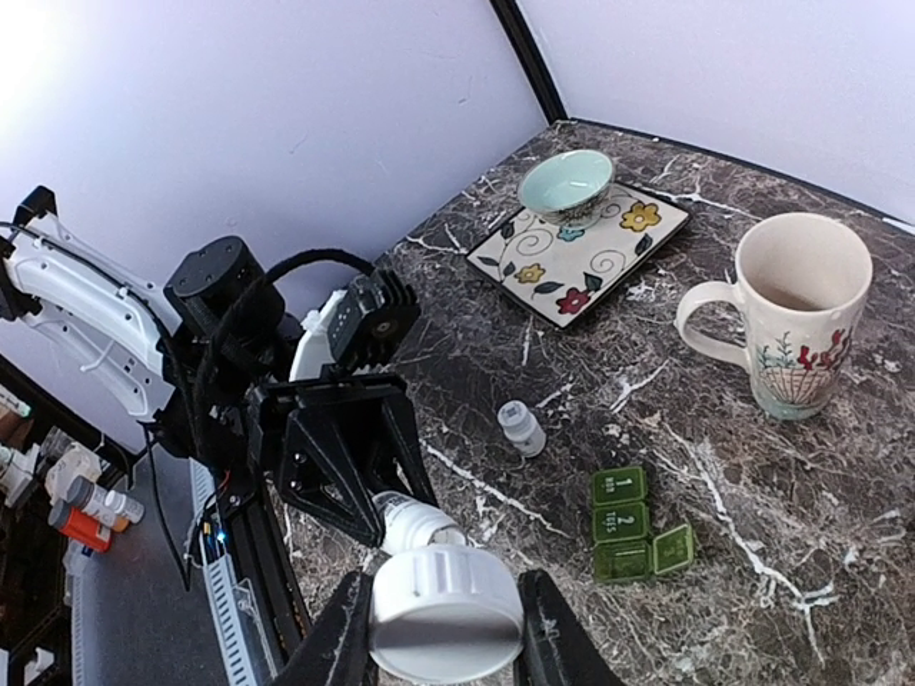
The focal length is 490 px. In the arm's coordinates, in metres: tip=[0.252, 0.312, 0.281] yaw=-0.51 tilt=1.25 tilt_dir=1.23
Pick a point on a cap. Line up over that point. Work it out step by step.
Cap: at (446, 613)
Spot straight below the gripper: (445, 592)
Offset right in the picture: about 0.008 m
Offset up in the picture: about -0.009 m
Picture right, in the arm's axes = (cos(yaw), sin(yaw)) = (cos(-0.51), sin(-0.51)) = (0.873, -0.488)
Picture up, in the arm's axes = (-sin(yaw), cos(yaw)) = (0.488, 0.873)
Move = offset right * picture right + offset up * picture up = 0.008 * (0.873, -0.488) + (-0.009) * (0.488, 0.873) = (0.003, -0.012) m
Target = tip + move = (0.252, 0.312) + (0.003, -0.012) = (0.255, 0.300) m
Distance to move = sqrt(0.003^2 + (-0.012)^2) = 0.012 m
Already lined up (within 0.02 m)? 0.012 < 0.02, so yes
